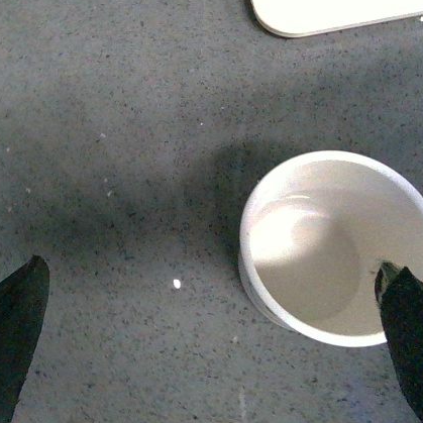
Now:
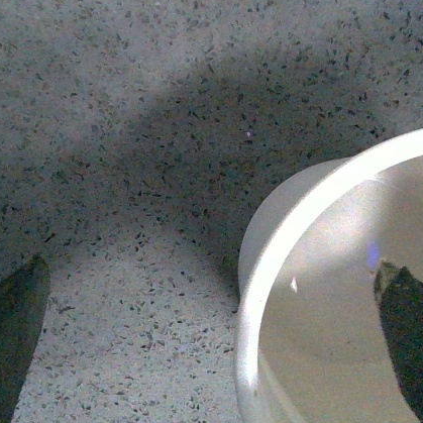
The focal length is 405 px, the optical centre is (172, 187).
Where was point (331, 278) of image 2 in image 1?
[292, 264]
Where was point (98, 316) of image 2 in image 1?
[150, 259]
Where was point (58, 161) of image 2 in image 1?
[148, 168]
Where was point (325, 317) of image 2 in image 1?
[285, 287]
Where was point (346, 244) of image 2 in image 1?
[303, 247]
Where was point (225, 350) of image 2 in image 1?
[222, 294]
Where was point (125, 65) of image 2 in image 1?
[196, 128]
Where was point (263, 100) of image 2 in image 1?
[267, 160]
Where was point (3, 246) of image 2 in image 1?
[105, 208]
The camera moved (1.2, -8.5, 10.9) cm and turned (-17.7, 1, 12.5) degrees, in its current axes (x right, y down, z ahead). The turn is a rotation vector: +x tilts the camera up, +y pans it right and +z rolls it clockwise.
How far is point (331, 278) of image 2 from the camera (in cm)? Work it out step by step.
In image 1: (292, 264)
Lens distortion: small
Without the rotation = (292, 264) rotated by (17.7, -1, -12.5) degrees = (284, 112)
Parallax in y = 112 - 278 = -166 px
Pixels from centre = 112 - 187 = -75 px
Depth = (focal length * move down - pixels from centre * move ahead) / parallax = (405 * (-8.5) - (-75) * 10.9) / (-166) = (-3442.5 - (-817.5)) / (-166) = -2625 / (-166) = 15.8 cm
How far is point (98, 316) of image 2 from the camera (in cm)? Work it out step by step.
In image 1: (150, 259)
Lens distortion: small
Without the rotation = (150, 259) rotated by (17.7, -1, -12.5) degrees = (145, 138)
Parallax in y = 138 - 316 = -178 px
Pixels from centre = 138 - 187 = -49 px
Depth = (focal length * move down - pixels from centre * move ahead) / parallax = (405 * (-8.5) - (-49) * 10.9) / (-178) = (-3442.5 - (-534.1)) / (-178) = -2908.4 / (-178) = 16.3 cm
